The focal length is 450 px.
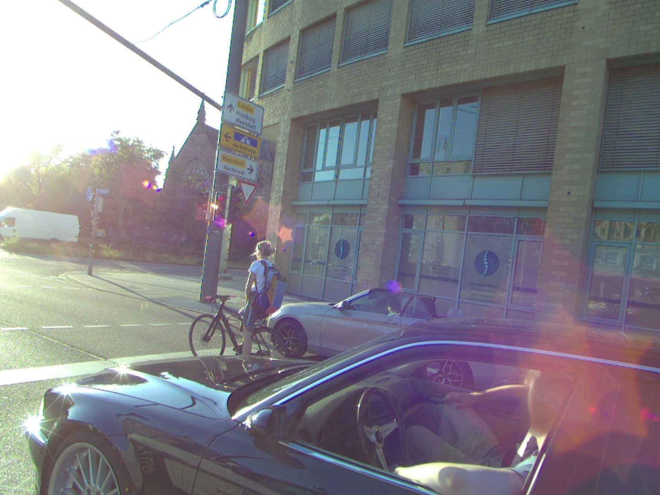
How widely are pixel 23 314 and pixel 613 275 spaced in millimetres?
12863

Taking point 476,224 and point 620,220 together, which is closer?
point 620,220

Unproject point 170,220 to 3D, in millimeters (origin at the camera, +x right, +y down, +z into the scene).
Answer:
(-19365, -3108, 54700)

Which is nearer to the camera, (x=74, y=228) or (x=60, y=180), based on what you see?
(x=74, y=228)

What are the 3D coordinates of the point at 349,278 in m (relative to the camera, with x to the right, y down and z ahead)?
(0.69, 1.10, 16.35)

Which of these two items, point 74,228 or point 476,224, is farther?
point 74,228

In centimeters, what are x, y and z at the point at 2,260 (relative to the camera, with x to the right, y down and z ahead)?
(-1428, 55, 1938)

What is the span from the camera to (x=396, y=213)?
1474 cm

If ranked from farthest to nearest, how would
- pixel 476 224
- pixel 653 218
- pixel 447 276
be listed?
pixel 476 224
pixel 447 276
pixel 653 218

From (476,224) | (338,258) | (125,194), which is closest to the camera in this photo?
(476,224)

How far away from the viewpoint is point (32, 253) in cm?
2545

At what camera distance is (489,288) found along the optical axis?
42.4 ft

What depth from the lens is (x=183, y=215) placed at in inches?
2171

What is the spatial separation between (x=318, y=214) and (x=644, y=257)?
36.7 ft

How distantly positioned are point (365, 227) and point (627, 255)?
715 cm

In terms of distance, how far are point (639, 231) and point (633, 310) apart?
1784mm

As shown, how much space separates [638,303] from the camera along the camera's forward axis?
10.8m

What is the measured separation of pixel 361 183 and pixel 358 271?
9.96ft

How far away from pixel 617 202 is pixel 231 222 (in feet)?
55.8

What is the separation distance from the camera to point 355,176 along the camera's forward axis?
20047 mm

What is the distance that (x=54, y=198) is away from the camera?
70765 millimetres

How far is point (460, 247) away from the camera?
13.6 m

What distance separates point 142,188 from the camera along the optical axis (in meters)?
51.2
